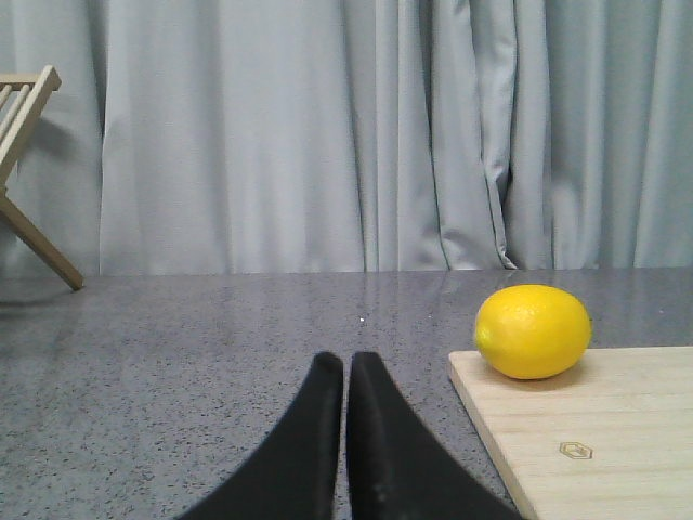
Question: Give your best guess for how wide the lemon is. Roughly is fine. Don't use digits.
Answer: Eight centimetres

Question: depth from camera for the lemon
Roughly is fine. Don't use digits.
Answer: Thirty-five centimetres

